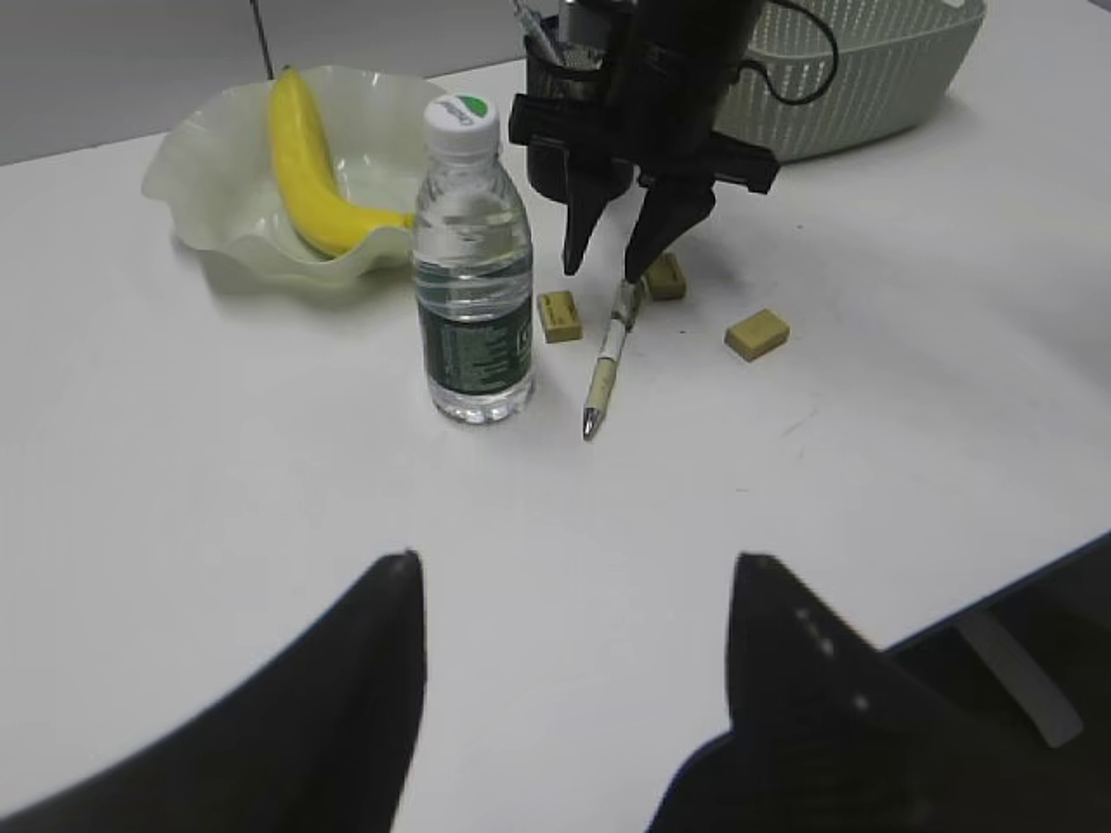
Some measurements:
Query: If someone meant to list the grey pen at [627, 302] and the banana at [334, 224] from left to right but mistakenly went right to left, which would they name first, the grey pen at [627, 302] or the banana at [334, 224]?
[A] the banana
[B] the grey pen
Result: [B] the grey pen
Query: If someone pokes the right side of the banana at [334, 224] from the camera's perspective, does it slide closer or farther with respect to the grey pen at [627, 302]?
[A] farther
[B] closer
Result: [A] farther
